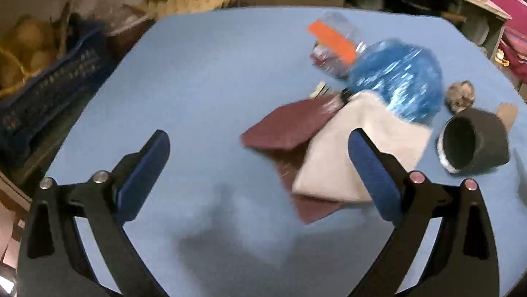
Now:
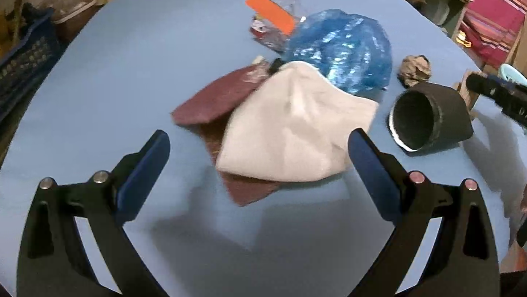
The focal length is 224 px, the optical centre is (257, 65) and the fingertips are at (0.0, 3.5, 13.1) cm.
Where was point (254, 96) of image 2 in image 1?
[330, 126]
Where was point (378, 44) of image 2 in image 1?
[433, 74]
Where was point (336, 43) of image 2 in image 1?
[397, 74]
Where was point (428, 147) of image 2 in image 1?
[469, 169]
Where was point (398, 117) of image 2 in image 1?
[446, 142]
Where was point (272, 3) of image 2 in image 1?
[333, 31]
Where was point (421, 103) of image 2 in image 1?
[467, 129]
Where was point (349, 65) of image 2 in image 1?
[408, 95]
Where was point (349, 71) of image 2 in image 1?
[409, 100]
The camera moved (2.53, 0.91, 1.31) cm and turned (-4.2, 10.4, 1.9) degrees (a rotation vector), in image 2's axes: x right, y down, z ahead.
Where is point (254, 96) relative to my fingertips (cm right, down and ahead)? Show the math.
Same point in image 1: (330, 126)
Lens distortion: too large to triangulate
Estimated depth ~ 13.6 cm
Right of the camera = (x - centre x) * depth / focal length = (254 - 257) * 13.6 / 224 = -0.2 cm
Down from the camera = (y - centre y) * depth / focal length = (96 - 65) * 13.6 / 224 = 1.9 cm
Offset = (right, down, depth) - fingertips = (-0.2, 1.9, 13.6) - (0.0, 3.5, 13.1) = (-0.2, -1.6, 0.5) cm
Is that point where the fingertips would close? maybe
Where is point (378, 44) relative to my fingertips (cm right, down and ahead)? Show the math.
Same point in image 1: (433, 74)
Lens distortion: too large to triangulate
Estimated depth ~ 17.8 cm
Right of the camera ~ 10.7 cm
Down from the camera ~ -1.9 cm
Offset = (right, down, depth) - fingertips = (10.7, -1.9, 17.8) - (0.0, 3.5, 13.1) = (10.7, -5.4, 4.7) cm
Is that point where the fingertips would close? no
